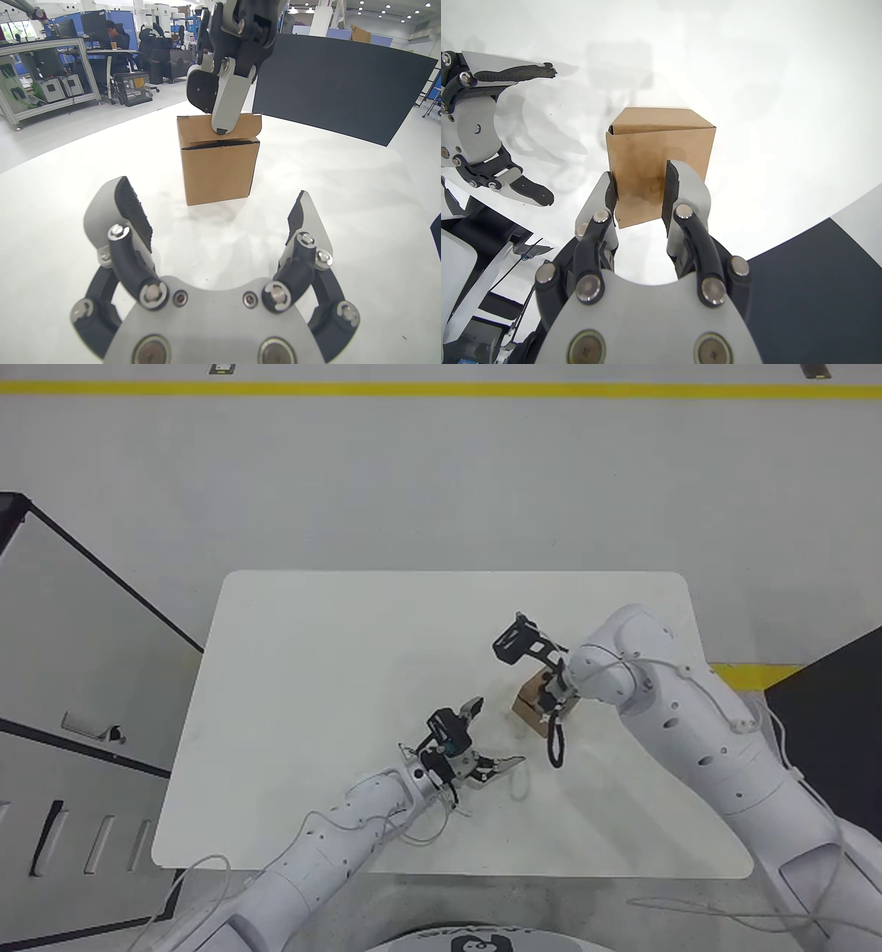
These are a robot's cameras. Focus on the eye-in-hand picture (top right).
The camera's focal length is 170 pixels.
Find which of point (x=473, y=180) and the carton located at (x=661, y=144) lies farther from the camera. Point (x=473, y=180)
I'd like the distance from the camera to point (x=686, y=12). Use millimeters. 147 millimeters
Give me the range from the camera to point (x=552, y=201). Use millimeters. 172 millimeters
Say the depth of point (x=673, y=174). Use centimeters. 10.3 centimeters
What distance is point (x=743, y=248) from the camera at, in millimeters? 330 millimeters
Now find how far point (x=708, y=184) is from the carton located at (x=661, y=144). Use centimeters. 15.8 centimeters
